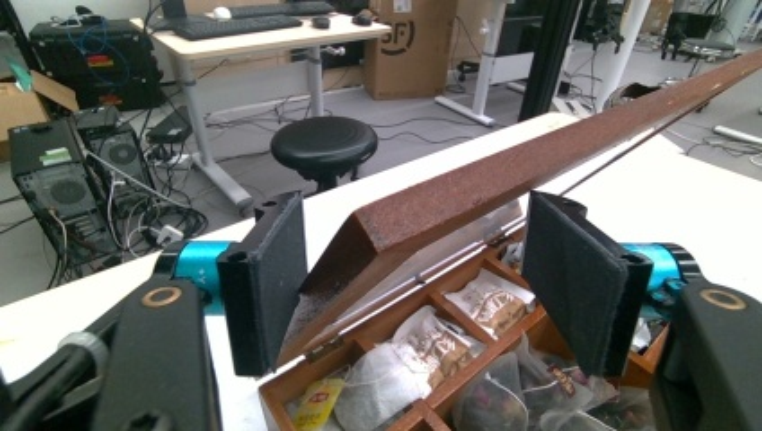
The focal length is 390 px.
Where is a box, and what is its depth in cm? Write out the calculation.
Location: (408, 56)
Endpoints: (365, 47), (448, 51)
Size in pixels = √((448 - 365)² + (51 - 47)²) = 83 px
Actual size ≈ 56.8 cm
Distance from the camera = focal length · actual size / size in pixels = 390 · 56.8 / 83 = 266.9 cm
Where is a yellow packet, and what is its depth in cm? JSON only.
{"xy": [320, 395], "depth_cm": 22.2}
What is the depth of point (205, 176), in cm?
178.0
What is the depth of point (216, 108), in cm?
175.6
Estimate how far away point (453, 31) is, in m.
2.838
